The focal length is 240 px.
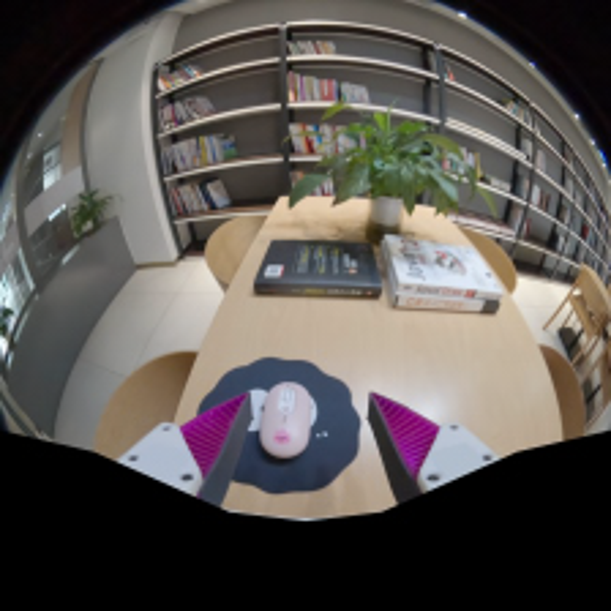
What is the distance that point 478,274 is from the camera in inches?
17.02

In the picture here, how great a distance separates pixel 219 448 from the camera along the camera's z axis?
0.09 m

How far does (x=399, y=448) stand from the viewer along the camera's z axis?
8.7cm

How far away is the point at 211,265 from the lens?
634 millimetres

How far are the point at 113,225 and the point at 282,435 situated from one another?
2.46 m

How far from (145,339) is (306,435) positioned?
5.274 feet

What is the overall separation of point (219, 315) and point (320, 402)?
0.826 feet

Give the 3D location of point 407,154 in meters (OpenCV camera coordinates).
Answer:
(0.223, -0.329, 0.409)

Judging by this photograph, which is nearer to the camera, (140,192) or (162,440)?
(162,440)

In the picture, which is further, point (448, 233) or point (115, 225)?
point (115, 225)

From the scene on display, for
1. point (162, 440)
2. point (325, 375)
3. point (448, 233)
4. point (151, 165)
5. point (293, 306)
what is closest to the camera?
point (162, 440)

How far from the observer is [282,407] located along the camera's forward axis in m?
0.27

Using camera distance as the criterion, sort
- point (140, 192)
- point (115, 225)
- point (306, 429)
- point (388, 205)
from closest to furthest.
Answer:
point (306, 429) → point (388, 205) → point (140, 192) → point (115, 225)

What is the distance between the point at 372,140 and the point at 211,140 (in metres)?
1.63

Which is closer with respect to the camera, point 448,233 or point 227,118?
point 448,233

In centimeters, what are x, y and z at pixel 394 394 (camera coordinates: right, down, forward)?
(12.5, 12.7, 30.6)

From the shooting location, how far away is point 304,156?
1462 mm

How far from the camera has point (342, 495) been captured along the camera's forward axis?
0.682 ft

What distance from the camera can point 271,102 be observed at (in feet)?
4.44

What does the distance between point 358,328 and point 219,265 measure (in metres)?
0.50

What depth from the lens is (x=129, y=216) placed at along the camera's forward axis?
1674 mm

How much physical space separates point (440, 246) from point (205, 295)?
162.7 centimetres

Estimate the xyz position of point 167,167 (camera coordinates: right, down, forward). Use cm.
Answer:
(-122.8, -121.6, 158.4)
